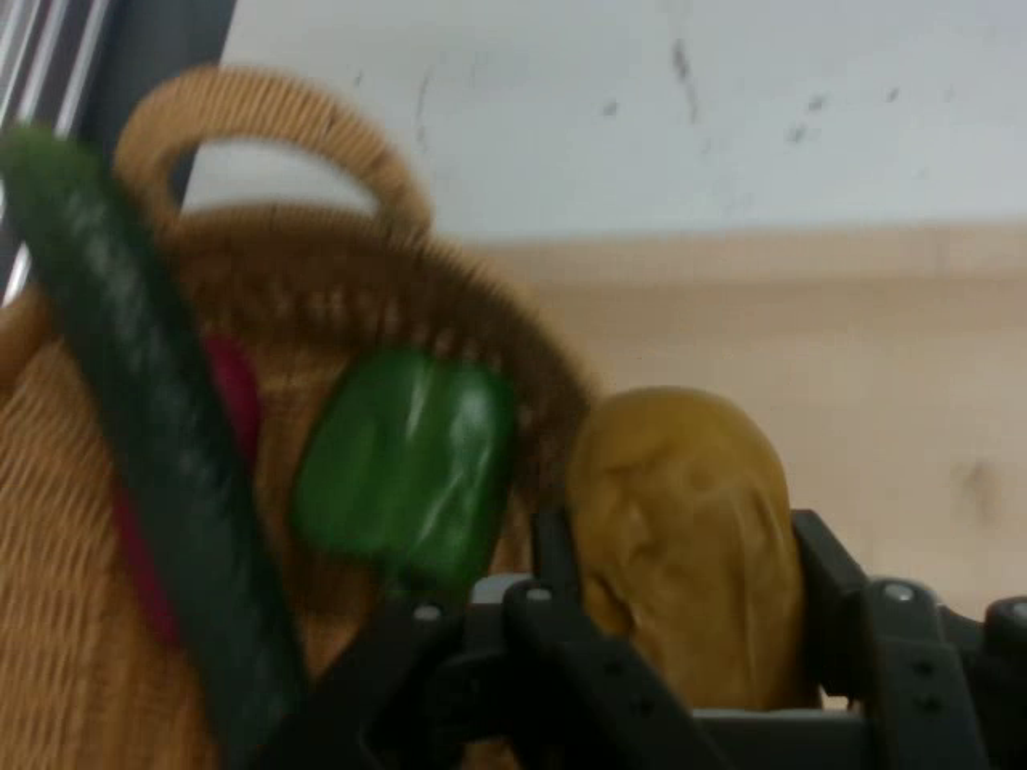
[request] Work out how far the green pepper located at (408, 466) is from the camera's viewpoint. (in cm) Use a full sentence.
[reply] The green pepper located at (408, 466) lies at roughly 31 cm from the camera.
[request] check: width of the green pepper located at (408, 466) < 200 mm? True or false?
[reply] true
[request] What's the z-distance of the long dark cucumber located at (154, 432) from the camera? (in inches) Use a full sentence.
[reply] The camera sees the long dark cucumber located at (154, 432) at a depth of 12 in.
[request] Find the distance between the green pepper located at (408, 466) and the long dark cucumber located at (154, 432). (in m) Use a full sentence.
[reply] The segment joining the green pepper located at (408, 466) and the long dark cucumber located at (154, 432) has a length of 0.08 m.
